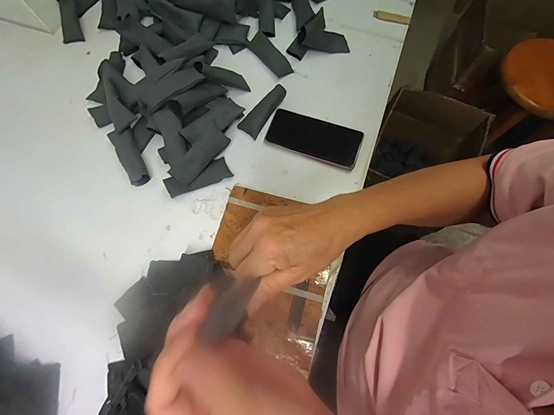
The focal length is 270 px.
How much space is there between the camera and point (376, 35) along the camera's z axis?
0.542 metres

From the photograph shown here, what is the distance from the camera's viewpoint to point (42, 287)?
1.308ft

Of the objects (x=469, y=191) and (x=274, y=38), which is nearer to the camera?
(x=469, y=191)

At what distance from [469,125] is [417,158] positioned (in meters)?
0.194

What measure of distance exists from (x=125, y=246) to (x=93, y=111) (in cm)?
25.6

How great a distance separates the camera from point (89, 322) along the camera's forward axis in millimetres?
378

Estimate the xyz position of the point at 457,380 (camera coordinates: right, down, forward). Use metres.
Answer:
(0.145, 0.139, 0.213)

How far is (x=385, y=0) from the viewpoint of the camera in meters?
0.594

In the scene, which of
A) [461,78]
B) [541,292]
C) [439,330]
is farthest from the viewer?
[461,78]

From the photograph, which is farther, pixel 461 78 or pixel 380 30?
pixel 461 78

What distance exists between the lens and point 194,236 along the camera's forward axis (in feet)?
1.368

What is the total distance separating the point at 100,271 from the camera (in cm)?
40.3

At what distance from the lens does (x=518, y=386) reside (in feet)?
0.587

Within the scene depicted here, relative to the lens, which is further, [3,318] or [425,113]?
[425,113]

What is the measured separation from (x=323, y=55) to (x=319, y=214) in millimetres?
430

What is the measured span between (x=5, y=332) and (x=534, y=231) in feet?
2.062

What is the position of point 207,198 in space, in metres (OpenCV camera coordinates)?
(-0.114, -0.016, 0.437)

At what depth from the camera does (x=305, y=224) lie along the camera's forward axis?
0.217 m

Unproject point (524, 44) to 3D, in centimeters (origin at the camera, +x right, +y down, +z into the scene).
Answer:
(70.6, -46.5, 75.7)

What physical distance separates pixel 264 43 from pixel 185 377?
1.838 ft

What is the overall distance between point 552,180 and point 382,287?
242 mm

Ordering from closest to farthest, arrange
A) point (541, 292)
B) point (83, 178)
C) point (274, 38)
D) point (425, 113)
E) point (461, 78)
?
point (541, 292) < point (83, 178) < point (274, 38) < point (425, 113) < point (461, 78)

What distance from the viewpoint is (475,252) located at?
255mm
